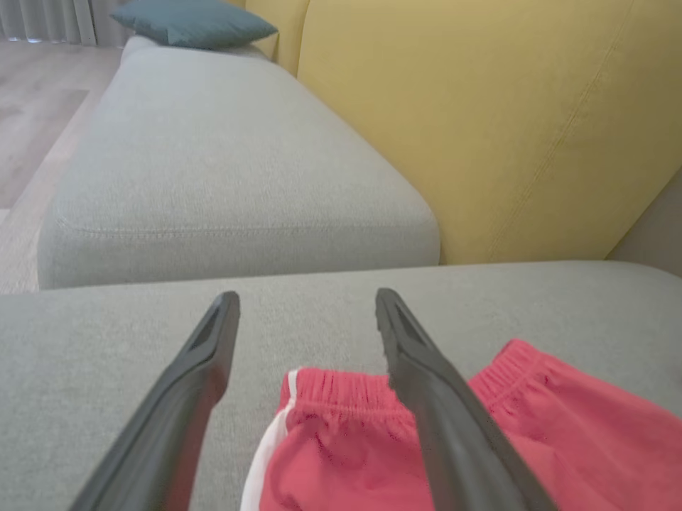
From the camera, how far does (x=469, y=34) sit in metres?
0.564

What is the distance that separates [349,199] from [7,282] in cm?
75.4

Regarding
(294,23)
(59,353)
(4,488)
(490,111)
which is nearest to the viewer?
(4,488)

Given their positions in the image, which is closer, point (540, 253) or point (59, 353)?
point (59, 353)

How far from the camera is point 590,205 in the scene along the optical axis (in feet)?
1.724

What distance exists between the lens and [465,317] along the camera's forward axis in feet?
0.997

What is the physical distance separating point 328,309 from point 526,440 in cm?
15.9

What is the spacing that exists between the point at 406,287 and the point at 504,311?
88 millimetres

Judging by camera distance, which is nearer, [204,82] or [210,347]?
[210,347]

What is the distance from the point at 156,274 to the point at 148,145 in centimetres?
21.3

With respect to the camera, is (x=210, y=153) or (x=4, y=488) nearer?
(x=4, y=488)

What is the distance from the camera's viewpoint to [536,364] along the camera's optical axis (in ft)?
0.628

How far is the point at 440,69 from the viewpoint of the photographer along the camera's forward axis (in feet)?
2.031

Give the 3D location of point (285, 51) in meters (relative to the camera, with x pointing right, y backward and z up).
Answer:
(-0.223, -1.396, 0.818)

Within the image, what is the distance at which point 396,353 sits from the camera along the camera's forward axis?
83 mm

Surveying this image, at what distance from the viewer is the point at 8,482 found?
132 millimetres

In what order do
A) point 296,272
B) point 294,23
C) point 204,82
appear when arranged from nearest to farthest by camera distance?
point 296,272
point 204,82
point 294,23

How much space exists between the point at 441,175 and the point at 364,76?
1.292ft

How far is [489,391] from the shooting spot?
0.181 meters

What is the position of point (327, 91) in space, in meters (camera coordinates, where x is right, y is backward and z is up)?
(-0.040, -1.044, 0.484)

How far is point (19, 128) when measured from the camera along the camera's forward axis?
120.4 cm

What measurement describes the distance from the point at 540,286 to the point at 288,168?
35.1 centimetres

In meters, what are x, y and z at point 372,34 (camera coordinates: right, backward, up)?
(0.072, -0.821, 0.509)
